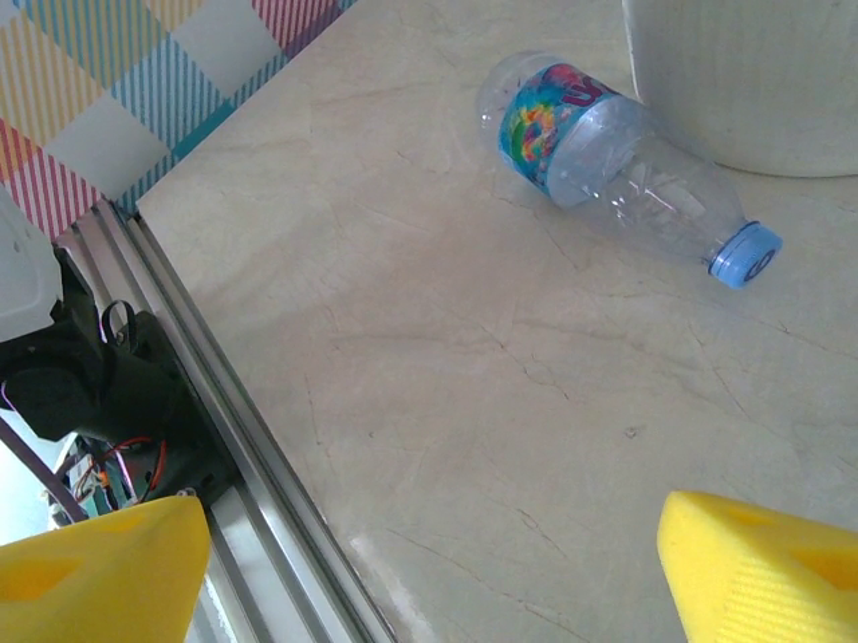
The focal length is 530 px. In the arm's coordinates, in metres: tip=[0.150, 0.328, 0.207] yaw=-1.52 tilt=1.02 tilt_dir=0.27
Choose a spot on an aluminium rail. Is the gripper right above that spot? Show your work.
Aluminium rail: at (255, 442)
Going straight down, the gripper lands at: (571, 586)
Error right in the image ≈ -0.200 m
Error up in the image ≈ 0.095 m
Image right, in the arm's axes = (cos(yaw), sin(yaw)) = (cos(-1.52), sin(-1.52)) = (0.051, -0.999)
Image up, in the arm's axes = (-sin(yaw), cos(yaw)) = (0.999, 0.051)
Move = error right × image right + error up × image up = -0.200 × (0.051, -0.999) + 0.095 × (0.999, 0.051) = (0.085, 0.205) m
Goal = tip + move = (0.150, 0.328) + (0.085, 0.205) = (0.235, 0.533) m
Length of the move = √(0.085² + 0.205²) = 0.222 m
Lined up (within 0.02 m)? 0.222 ≥ 0.02, so no
